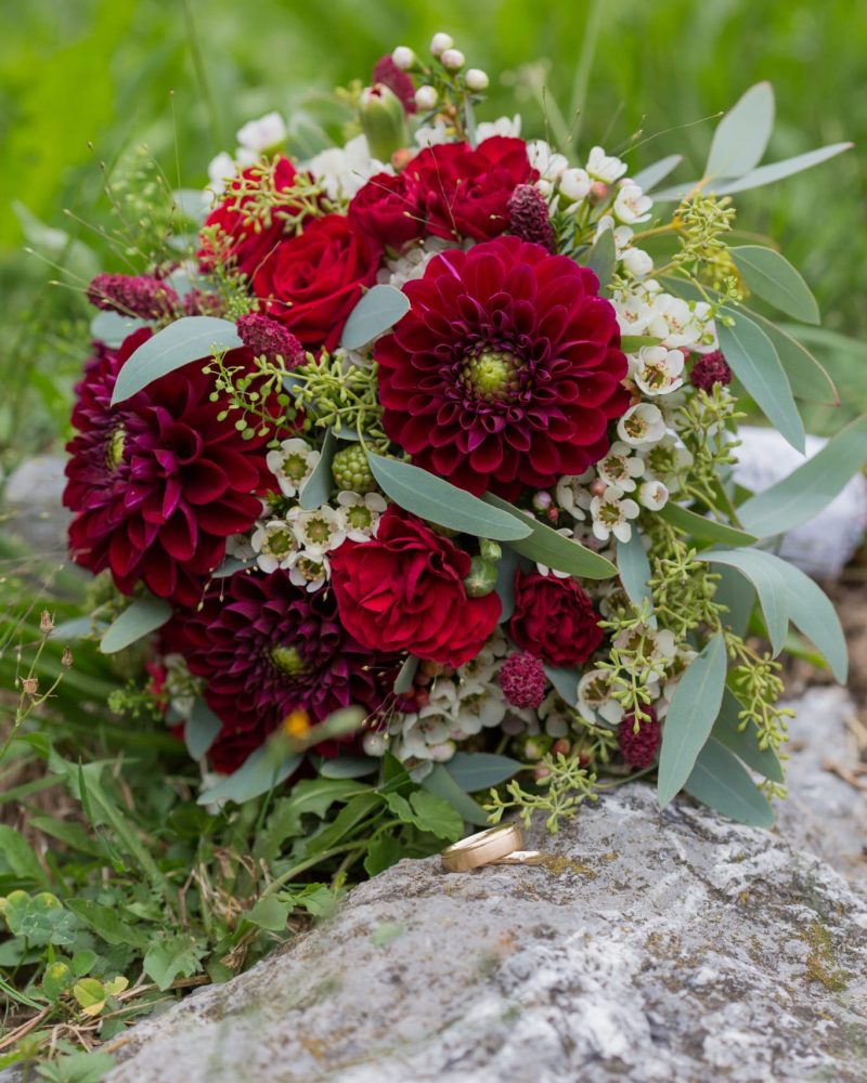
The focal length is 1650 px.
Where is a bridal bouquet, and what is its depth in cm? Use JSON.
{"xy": [460, 461], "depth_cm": 53.2}
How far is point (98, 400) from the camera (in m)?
0.56
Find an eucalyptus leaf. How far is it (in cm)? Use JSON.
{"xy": [758, 173], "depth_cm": 61.2}
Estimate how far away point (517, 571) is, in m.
0.56
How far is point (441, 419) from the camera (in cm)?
52.8
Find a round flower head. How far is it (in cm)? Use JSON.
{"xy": [158, 477], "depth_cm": 54.8}
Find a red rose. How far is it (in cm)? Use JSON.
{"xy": [412, 594], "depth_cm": 52.5}
